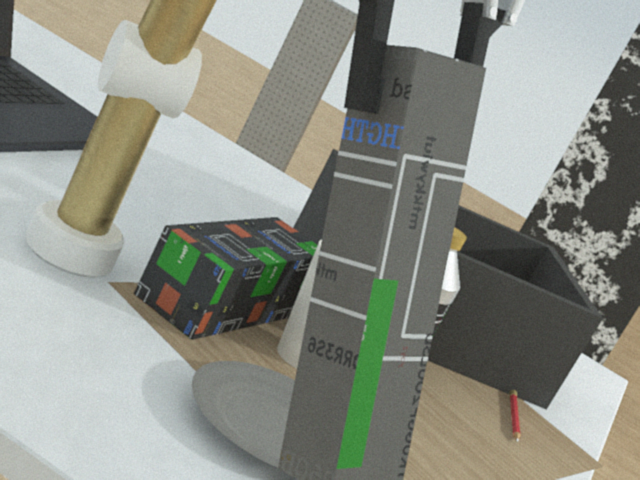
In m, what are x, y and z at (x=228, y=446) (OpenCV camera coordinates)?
(-0.069, 0.156, 0.863)

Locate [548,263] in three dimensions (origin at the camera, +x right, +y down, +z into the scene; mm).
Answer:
(271, 28, 1354)

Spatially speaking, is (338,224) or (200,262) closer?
(338,224)

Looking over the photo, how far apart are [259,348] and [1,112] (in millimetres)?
430

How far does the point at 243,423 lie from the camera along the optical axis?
2.940 feet

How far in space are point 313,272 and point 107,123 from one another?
0.222 m

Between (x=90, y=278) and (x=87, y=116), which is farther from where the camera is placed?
(x=87, y=116)

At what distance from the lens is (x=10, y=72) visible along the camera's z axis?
54.42 inches

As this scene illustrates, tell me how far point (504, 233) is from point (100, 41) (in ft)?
12.390

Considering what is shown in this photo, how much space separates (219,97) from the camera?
194.56 inches

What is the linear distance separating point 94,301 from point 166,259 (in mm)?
73

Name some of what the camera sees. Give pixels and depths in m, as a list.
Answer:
- pencil (514, 414): 1.164 m

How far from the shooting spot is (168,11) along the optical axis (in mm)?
927

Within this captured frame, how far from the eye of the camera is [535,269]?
4.533 feet

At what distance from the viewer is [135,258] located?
1.095 metres

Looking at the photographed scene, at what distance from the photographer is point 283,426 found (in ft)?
3.024

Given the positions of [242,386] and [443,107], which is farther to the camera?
[242,386]

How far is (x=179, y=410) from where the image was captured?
87.8 centimetres
